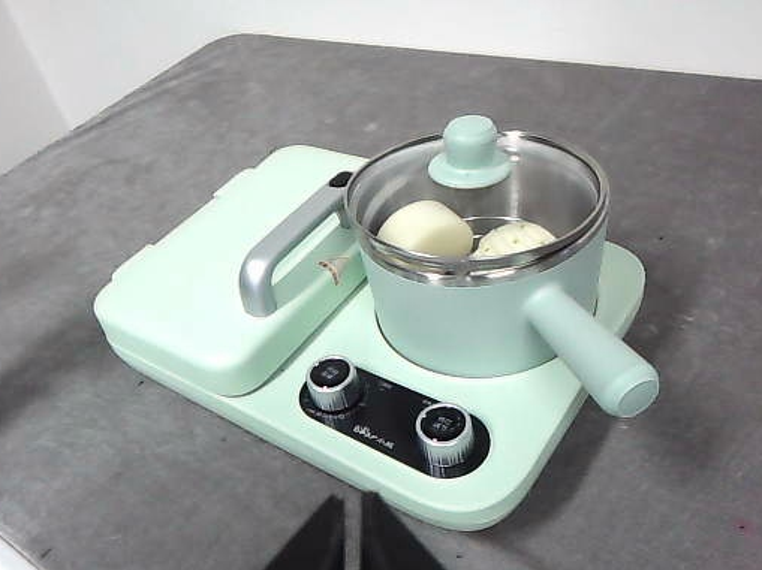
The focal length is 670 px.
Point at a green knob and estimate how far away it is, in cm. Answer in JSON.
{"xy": [470, 148], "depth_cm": 39.1}
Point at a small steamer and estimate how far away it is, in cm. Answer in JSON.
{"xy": [479, 307], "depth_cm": 38.8}
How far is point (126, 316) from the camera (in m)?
0.50
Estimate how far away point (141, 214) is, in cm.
77.1
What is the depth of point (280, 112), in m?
0.88
